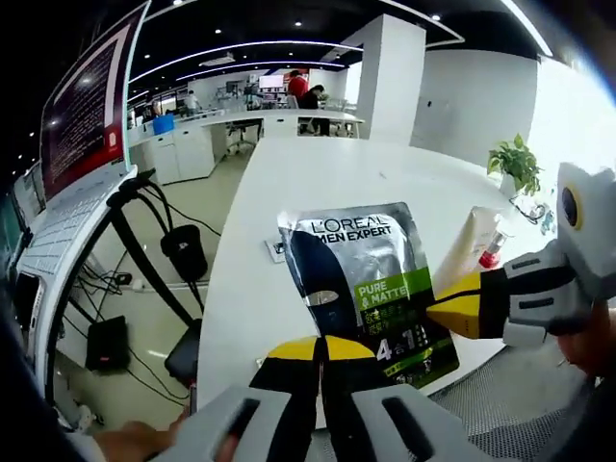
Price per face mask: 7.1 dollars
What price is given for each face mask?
The price given is 7.1 dollars per face mask.
Is pixel (339, 280) in front of pixel (249, 155), as seen from the camera?
Yes
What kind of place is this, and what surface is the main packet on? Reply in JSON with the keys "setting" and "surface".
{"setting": "open-plan office", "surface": "white table"}
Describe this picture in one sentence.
Black and yellow gripper fingers are at a L'Oréal Men Expert packet on a white table, with a laptop to the left and a potted plant to the right.
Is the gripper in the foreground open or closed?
The gripper looks open, with its fingers spread apart.
Pixel (397, 114) vs pixel (178, 389): is the first one farther from the camera?
Yes
Quick one: depth of the white table located at (289, 192)? Give it in mm.
I'd estimate 493 millimeters.
